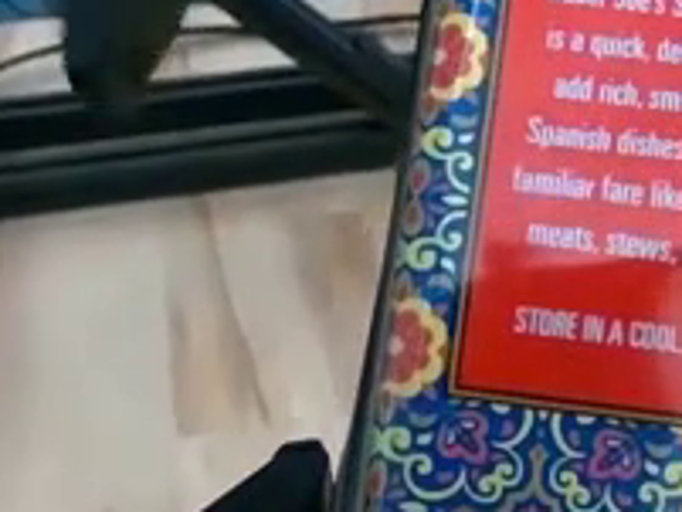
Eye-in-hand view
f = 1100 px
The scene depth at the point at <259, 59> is 61 cm.
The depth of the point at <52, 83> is 61 cm.
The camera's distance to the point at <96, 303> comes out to 48 cm.
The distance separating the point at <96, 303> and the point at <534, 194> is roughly 42 cm.
